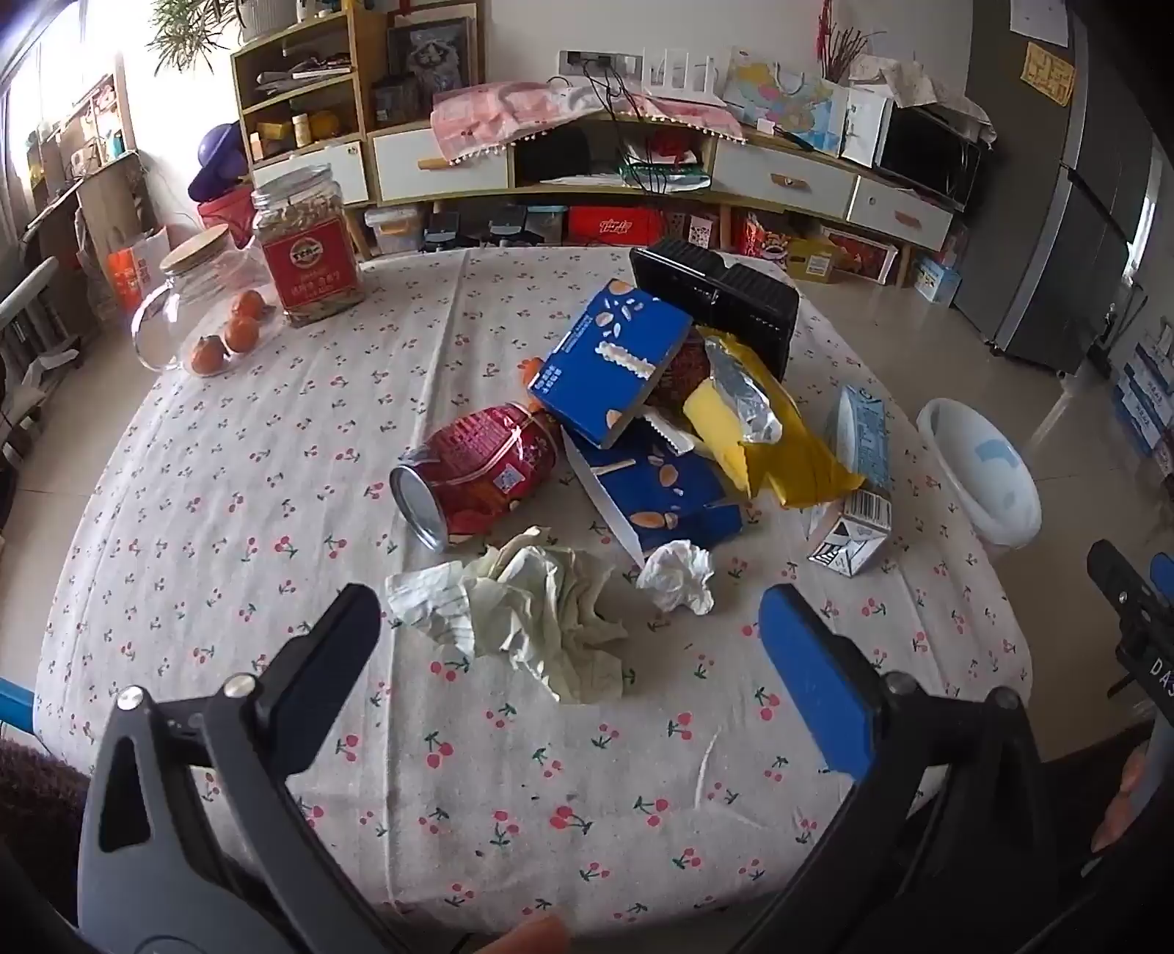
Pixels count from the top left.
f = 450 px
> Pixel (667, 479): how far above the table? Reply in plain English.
It's 1.6 centimetres up.
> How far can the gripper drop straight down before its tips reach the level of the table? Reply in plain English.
I'd estimate 9.2 centimetres.
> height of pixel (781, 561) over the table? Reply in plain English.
It's 0.0 centimetres up.
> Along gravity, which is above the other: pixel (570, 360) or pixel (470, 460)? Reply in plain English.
Pixel (570, 360) is higher.
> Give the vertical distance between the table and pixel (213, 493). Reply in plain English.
Its height is 0.0 centimetres.
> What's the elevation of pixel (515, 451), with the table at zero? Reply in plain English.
It's 3.1 centimetres up.
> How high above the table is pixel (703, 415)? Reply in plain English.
Its height is 5.5 centimetres.
